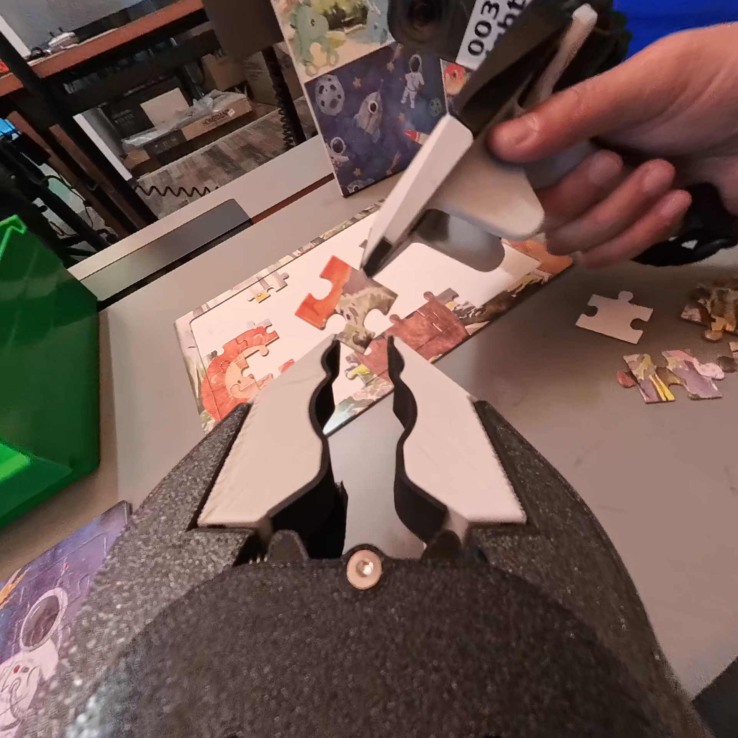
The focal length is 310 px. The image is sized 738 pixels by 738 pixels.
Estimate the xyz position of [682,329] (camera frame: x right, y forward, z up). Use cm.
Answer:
(18.8, 18.6, 2.4)

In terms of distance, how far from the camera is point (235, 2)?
29.0 centimetres

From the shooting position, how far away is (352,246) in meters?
0.32

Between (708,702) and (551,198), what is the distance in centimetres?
20.4

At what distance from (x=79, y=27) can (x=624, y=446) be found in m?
4.24

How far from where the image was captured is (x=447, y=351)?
219 mm

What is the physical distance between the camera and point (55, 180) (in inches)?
62.85

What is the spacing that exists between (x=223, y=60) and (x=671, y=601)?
4550 mm

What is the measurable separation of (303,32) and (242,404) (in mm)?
380

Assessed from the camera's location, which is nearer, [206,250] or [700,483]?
[700,483]

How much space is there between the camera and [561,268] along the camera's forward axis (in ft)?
0.77

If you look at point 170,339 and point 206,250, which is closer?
point 170,339

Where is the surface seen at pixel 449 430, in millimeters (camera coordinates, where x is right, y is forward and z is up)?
(22, 84, -17)

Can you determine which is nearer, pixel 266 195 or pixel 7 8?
pixel 266 195

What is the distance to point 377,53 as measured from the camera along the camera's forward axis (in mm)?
314

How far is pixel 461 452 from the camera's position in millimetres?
78

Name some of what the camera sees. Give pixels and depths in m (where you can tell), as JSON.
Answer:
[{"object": "green bin", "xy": [44, 359], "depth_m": 0.243}, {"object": "grey desk", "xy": [559, 459]}, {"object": "finished space puzzle", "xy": [36, 623], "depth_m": 0.179}, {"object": "puzzle board", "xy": [303, 287], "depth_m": 0.301}]

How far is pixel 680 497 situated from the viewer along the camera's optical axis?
142mm
